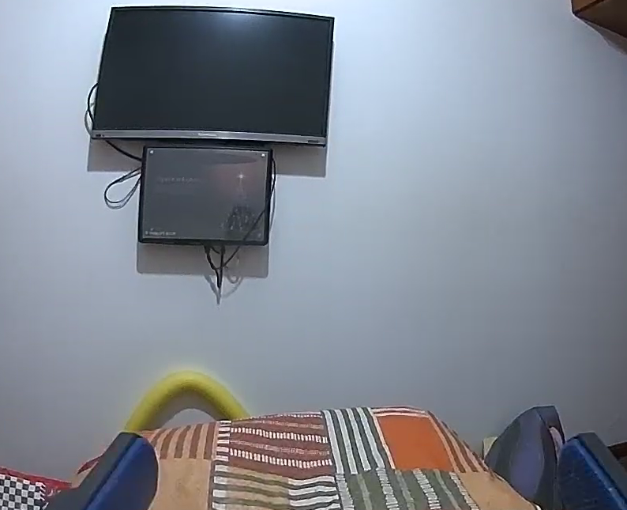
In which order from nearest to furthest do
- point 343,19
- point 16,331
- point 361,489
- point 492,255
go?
point 361,489 → point 16,331 → point 343,19 → point 492,255

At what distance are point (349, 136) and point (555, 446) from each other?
1.28 m

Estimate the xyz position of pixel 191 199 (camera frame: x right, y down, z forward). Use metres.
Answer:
(-0.355, -0.163, 1.378)

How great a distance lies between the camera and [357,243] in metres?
1.56

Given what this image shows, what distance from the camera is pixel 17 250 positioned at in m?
1.35

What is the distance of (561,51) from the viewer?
66.15 inches

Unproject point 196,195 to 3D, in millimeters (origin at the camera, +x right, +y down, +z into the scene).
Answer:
(-341, -175, 1381)

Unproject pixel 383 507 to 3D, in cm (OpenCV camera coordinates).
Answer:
(9.8, 37.1, 64.3)

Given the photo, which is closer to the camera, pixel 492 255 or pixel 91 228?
pixel 91 228

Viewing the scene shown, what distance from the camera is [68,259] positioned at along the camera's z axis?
4.553ft

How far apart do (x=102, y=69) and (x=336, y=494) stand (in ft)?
4.30

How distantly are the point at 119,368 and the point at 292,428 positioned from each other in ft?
2.72

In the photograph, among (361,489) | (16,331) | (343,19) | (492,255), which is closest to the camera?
(361,489)

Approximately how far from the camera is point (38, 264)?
136.9cm

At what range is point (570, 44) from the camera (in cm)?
168.9

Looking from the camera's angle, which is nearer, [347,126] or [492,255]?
[347,126]

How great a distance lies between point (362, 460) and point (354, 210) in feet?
3.04

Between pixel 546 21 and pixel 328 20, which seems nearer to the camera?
pixel 328 20

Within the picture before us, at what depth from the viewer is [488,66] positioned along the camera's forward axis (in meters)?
1.62

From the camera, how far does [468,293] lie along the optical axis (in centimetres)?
164.6

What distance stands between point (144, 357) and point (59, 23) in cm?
114.5

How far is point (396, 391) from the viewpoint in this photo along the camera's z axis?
1.61 meters

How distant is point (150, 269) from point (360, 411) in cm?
82.8
